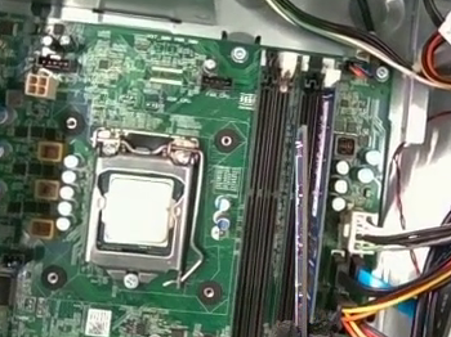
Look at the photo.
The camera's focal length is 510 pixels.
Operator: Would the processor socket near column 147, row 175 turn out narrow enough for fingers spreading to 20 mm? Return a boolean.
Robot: False
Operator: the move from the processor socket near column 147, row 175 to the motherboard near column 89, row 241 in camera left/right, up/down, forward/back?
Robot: 27 mm to the left, 31 mm down and 4 mm back.
